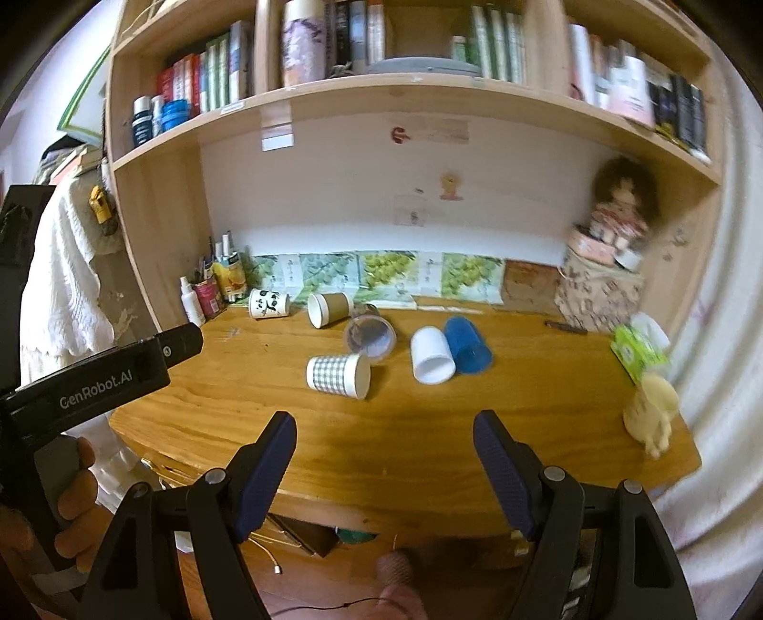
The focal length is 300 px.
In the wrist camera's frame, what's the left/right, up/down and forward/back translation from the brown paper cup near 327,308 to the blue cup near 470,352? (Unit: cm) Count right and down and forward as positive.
[+25.5, +8.1, -11.9]

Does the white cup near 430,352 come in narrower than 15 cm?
Yes.

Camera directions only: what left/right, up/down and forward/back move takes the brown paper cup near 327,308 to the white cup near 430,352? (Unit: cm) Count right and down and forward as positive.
[+18.7, +8.0, -13.0]

